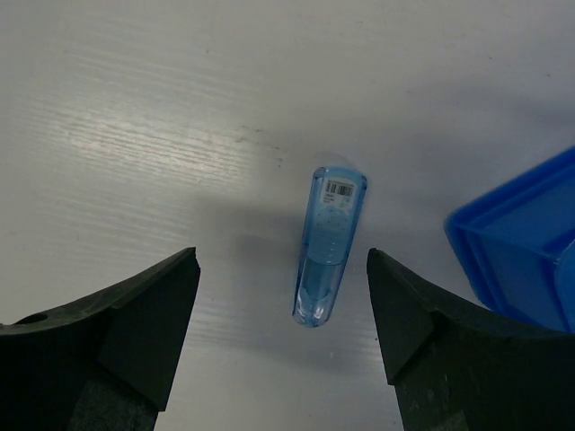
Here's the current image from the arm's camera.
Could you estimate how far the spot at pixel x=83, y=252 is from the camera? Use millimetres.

Around 180 mm

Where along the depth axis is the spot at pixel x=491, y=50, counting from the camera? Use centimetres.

Around 18.0 cm

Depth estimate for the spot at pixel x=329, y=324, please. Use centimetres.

Around 19.5 cm

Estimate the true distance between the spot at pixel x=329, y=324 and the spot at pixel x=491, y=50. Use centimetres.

Around 16.8 cm

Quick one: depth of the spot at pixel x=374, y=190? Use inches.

Around 7.3 in

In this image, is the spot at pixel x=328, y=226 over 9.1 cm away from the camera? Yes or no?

Yes

